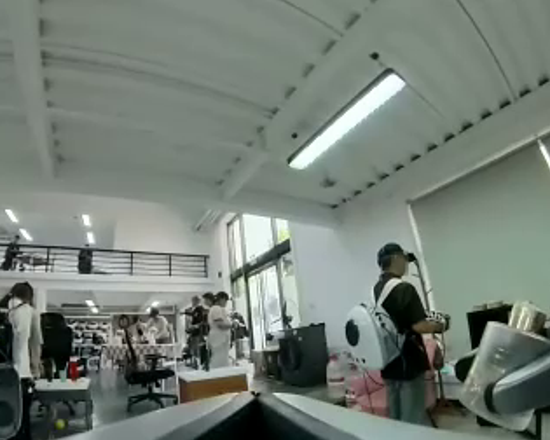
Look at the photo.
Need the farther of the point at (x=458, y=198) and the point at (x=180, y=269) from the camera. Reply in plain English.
Of the point at (x=458, y=198) and the point at (x=180, y=269), the more remote from the camera is the point at (x=180, y=269).
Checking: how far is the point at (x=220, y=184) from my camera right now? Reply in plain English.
The range from the camera to the point at (x=220, y=184) is 3.2 m.
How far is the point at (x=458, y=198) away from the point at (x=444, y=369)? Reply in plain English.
The vector from the point at (x=458, y=198) to the point at (x=444, y=369) has a length of 2.1 m.
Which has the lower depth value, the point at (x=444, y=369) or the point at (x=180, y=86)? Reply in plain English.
Of the point at (x=180, y=86) and the point at (x=444, y=369), the one nearer the lens is the point at (x=180, y=86).
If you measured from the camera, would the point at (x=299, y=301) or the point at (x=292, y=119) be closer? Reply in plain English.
Measured from the camera, the closer of the point at (x=299, y=301) and the point at (x=292, y=119) is the point at (x=292, y=119).
